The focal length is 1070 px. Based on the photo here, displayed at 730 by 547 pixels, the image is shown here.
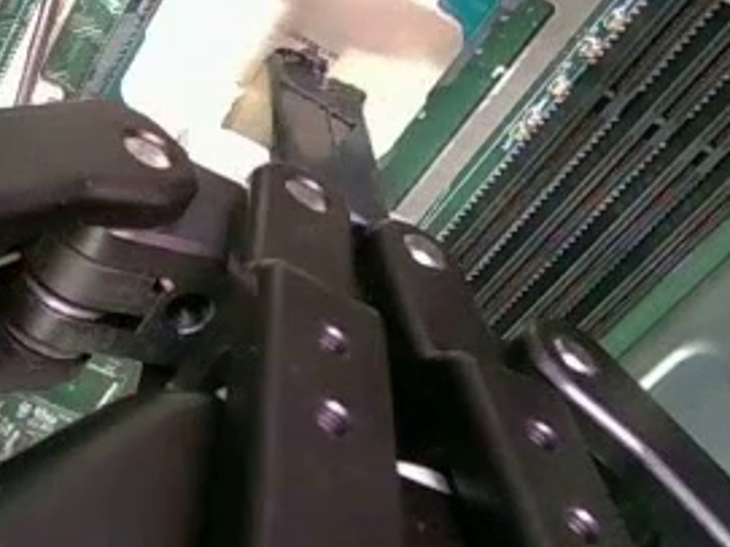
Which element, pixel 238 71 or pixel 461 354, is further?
pixel 238 71

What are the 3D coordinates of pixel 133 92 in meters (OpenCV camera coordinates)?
(-0.037, -0.029, 0.166)

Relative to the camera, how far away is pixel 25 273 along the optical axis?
10.7cm

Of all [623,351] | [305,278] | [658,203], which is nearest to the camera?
[305,278]

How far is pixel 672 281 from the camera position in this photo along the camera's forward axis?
20.4 cm

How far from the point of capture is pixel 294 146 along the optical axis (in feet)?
0.462

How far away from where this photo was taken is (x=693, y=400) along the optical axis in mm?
201

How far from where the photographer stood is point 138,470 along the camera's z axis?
7.7 cm

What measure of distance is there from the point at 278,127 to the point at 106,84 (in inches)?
1.57

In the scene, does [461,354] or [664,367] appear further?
[664,367]

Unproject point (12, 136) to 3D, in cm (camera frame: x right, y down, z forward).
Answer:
(-3.5, -1.3, 10.1)

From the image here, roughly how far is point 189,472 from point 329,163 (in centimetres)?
6.9

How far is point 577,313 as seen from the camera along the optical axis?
207 millimetres

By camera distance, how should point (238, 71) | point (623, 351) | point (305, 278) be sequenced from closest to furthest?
point (305, 278) < point (238, 71) < point (623, 351)

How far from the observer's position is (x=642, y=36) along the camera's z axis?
0.552 feet

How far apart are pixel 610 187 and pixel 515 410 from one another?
0.304 ft

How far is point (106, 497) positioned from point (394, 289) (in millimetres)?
54

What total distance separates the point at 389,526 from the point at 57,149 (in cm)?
5.1

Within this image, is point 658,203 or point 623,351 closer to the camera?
point 658,203

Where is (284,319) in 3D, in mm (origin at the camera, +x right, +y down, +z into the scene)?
(-7, 4, 94)

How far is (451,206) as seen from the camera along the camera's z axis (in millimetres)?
191

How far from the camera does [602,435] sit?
11.9 centimetres

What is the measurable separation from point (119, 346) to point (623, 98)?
3.88 inches
